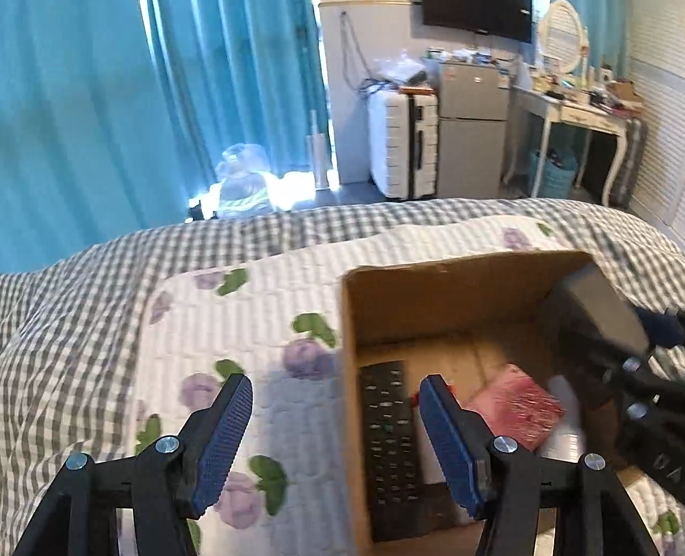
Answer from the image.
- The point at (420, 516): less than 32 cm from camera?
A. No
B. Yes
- B. Yes
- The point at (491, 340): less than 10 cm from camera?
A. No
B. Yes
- A. No
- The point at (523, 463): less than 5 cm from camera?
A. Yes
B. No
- B. No
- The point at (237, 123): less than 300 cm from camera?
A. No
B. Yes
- B. Yes
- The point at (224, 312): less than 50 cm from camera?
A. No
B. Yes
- B. Yes
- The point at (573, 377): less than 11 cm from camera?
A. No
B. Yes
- A. No
